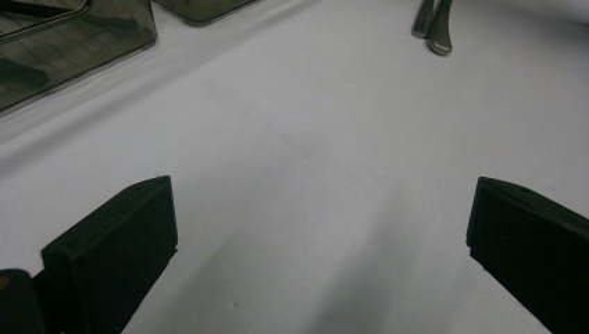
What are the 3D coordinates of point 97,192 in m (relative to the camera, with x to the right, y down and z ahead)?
(-0.079, 0.011, 0.121)

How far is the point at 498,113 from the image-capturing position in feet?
0.646

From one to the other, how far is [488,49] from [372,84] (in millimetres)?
132

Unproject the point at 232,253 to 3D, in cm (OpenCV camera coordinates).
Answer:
(-2.3, 3.3, 11.5)

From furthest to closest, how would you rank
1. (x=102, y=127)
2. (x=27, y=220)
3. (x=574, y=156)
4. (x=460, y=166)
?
(x=574, y=156), (x=460, y=166), (x=102, y=127), (x=27, y=220)

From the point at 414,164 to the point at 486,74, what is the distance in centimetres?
12.7

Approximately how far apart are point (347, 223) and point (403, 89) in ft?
0.361

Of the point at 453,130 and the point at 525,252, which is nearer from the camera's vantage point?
the point at 525,252

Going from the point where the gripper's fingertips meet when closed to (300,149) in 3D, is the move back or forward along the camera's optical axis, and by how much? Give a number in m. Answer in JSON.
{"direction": "forward", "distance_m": 0.038}

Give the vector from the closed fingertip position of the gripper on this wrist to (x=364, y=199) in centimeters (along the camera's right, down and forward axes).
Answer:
(2.2, 0.9, 2.6)

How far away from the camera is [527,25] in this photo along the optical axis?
0.957 feet

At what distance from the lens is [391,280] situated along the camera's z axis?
0.387 feet

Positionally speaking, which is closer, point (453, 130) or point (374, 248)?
point (374, 248)

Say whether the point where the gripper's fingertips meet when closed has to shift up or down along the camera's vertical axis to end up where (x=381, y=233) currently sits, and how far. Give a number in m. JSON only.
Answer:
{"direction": "down", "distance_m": 0.022}

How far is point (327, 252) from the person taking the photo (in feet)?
0.396

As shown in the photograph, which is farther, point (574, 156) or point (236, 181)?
point (574, 156)

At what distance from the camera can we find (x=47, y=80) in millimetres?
143

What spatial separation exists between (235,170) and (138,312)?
6.5 cm

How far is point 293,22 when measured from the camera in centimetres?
22.3

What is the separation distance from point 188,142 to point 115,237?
0.087m

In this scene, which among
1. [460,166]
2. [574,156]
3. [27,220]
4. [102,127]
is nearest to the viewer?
[27,220]

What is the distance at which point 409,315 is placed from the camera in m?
0.111

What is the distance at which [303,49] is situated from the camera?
205 mm

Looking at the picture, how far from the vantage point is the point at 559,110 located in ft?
0.689

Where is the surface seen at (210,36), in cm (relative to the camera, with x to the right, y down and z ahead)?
(-5.4, -8.5, 19.6)

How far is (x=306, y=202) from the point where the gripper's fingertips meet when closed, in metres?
0.023

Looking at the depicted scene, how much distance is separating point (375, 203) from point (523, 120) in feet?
0.446
